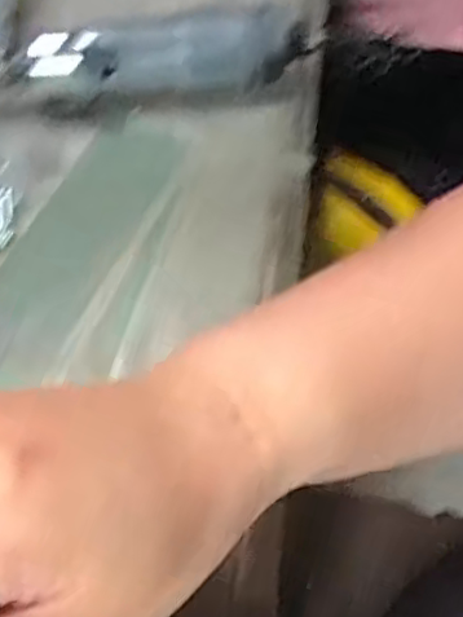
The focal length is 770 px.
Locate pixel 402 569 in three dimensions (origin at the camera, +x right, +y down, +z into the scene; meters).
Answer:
(0.103, 0.158, 0.457)

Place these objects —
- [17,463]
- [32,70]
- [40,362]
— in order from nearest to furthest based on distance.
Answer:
[17,463] < [40,362] < [32,70]

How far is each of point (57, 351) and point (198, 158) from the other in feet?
0.484

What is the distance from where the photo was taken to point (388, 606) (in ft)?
1.487

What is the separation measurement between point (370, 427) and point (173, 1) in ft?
1.304

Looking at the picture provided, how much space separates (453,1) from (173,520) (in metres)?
0.738

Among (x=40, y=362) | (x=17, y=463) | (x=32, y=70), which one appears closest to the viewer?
(x=17, y=463)

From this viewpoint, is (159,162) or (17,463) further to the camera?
(159,162)

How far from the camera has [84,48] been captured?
16.70 inches

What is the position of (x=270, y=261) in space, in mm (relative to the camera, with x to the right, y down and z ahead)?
(19, -22, 381)

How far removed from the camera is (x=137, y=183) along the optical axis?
405mm

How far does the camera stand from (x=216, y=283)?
1.236ft

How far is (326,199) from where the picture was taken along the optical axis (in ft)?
2.906

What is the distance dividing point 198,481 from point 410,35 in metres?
0.769

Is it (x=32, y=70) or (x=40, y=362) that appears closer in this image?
(x=40, y=362)

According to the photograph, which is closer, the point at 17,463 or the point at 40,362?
the point at 17,463

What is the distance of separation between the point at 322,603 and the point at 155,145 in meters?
0.305

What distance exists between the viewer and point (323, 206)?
0.884 metres

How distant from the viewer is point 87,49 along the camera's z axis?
42.4cm

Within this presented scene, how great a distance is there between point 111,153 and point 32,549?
0.306 meters

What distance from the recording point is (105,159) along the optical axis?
1.363ft

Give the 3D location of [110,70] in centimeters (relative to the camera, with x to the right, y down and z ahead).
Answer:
(-6.6, -12.7, 42.5)

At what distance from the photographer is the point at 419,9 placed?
2.641 feet
